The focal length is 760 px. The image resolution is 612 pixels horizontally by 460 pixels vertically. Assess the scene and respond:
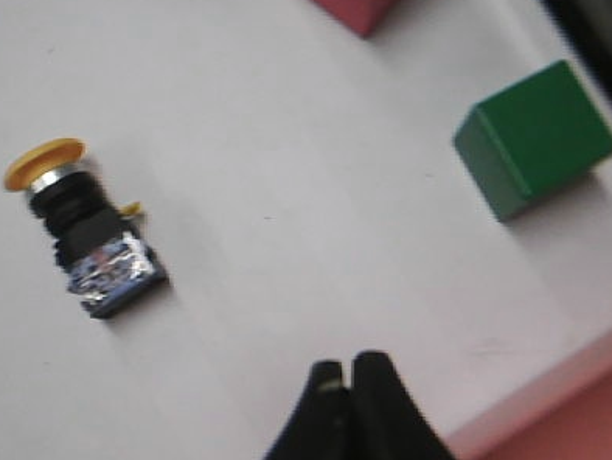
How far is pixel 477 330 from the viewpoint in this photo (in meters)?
0.357

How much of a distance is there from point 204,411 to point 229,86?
0.155 m

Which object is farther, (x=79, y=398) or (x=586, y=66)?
(x=586, y=66)

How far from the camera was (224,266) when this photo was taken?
36.2cm

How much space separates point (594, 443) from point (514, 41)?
196 millimetres

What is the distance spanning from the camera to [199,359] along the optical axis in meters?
0.355

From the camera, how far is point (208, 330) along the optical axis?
0.357 m

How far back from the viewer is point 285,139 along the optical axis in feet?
1.223

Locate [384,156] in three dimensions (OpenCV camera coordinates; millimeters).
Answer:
(38, -36, 371)

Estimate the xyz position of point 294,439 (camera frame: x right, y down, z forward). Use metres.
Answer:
(-0.001, 0.024, 0.089)

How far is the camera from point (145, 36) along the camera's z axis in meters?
0.381

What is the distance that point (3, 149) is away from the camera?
37.2 centimetres

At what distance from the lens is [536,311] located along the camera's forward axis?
1.175ft

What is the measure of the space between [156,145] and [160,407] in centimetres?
12.3

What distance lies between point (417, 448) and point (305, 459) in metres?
0.013

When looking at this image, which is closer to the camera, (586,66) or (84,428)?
(84,428)

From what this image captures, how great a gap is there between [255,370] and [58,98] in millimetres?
162

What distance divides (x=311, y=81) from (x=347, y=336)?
126 mm

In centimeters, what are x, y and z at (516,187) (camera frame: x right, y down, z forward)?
(9.0, -1.8, 32.2)

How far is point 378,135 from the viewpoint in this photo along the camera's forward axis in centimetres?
37.3
